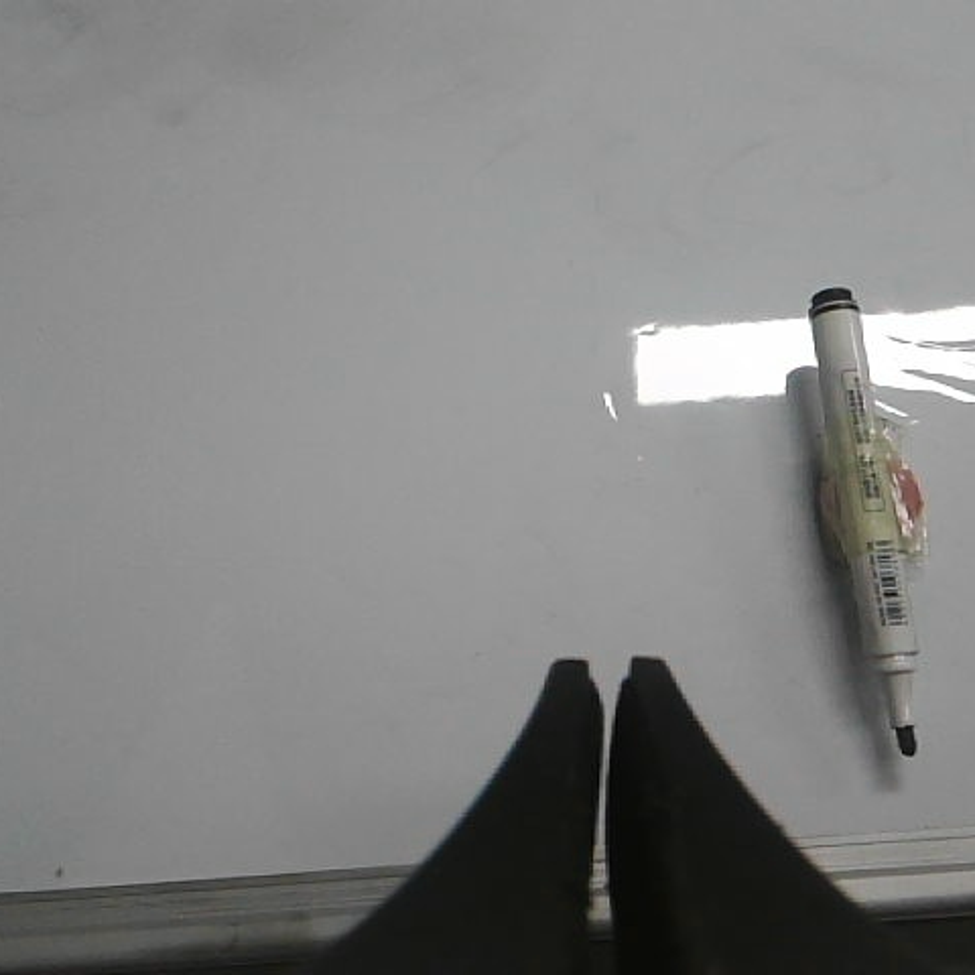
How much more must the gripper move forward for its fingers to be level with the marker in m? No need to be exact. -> 0.17
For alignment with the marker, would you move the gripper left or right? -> right
